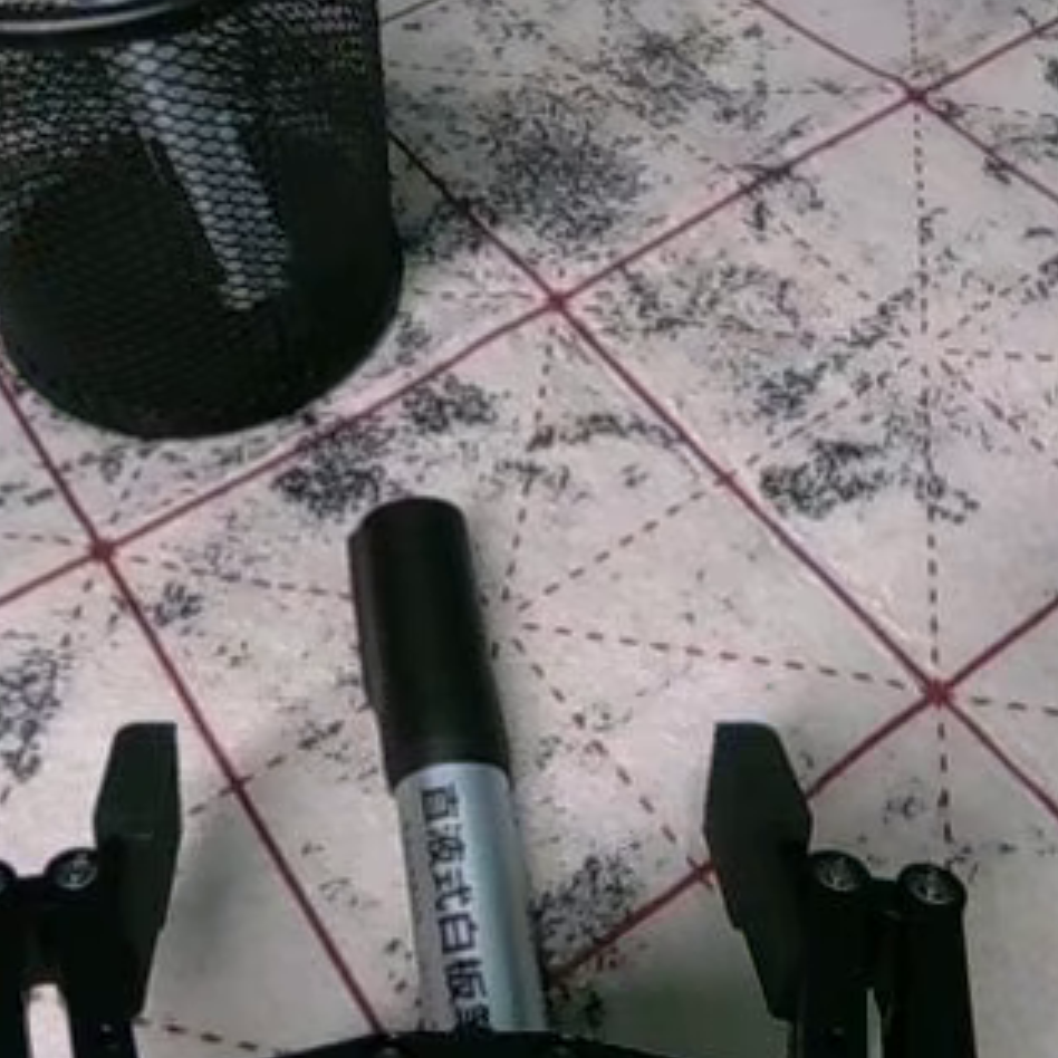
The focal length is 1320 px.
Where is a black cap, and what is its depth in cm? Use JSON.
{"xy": [410, 557], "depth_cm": 21.0}
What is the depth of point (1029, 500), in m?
0.23
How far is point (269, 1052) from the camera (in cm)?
18.0
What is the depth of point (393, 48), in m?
0.32
